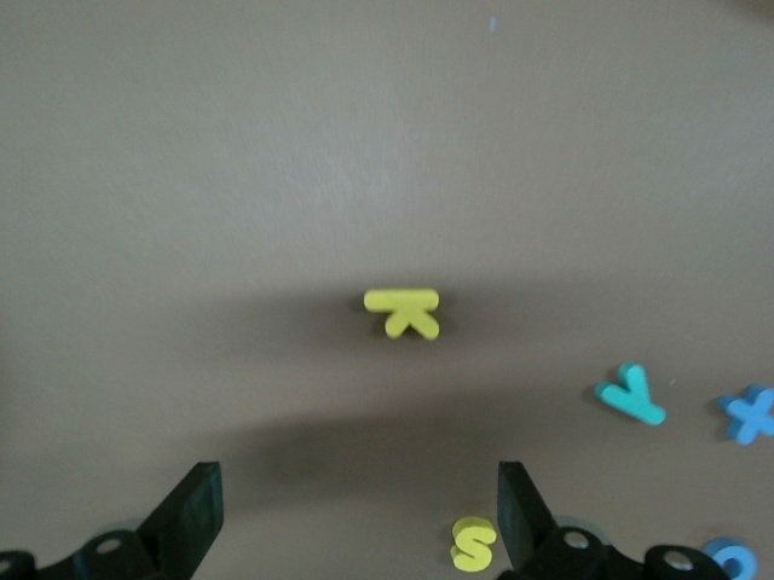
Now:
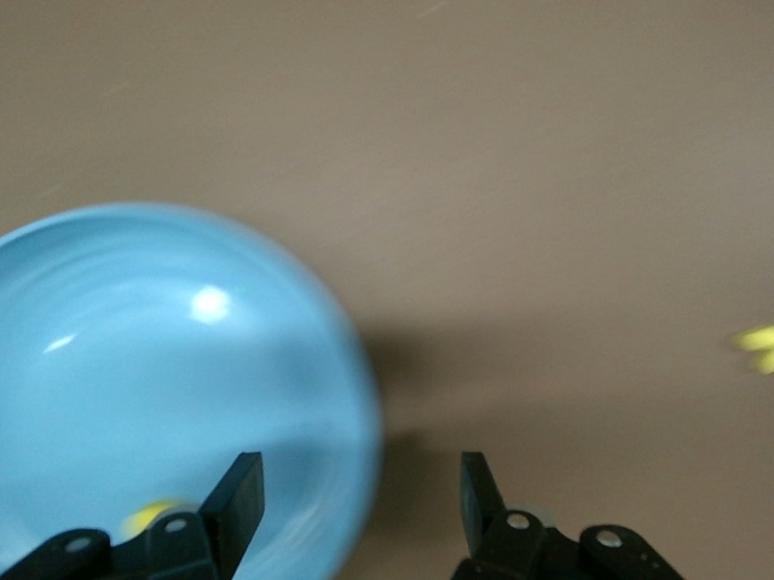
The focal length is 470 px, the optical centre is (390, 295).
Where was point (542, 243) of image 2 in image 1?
[128, 189]
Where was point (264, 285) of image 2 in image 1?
out of view
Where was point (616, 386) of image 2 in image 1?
[220, 347]
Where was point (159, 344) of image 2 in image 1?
out of view
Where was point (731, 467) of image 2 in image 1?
[352, 435]
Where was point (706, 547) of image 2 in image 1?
[326, 516]
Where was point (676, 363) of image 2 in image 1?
[289, 324]
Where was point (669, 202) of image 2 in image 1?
[277, 144]
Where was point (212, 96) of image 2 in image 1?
out of view
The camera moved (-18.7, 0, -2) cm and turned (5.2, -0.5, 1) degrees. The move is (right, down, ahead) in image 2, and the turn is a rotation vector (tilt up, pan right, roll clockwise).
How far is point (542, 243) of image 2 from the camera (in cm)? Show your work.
In image 1: (128, 189)
Lens distortion: small
With the camera's turn undone = (128, 189) rotated by (-5.2, 0.5, -1) degrees = (136, 238)
Parallax in x = 136 - 542 = -406 px
Pixels from centre = 136 - 390 = -254 px
Depth = (focal length * move right - pixels from centre * move ahead) / parallax = (470 * (-18.7) - (-254) * (-2)) / (-406) = (-8789 - 508) / (-406) = -9297 / (-406) = 22.9 cm
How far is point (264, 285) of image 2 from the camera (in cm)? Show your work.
In image 1: out of view, so can't triangulate
Estimated depth: about 20.6 cm
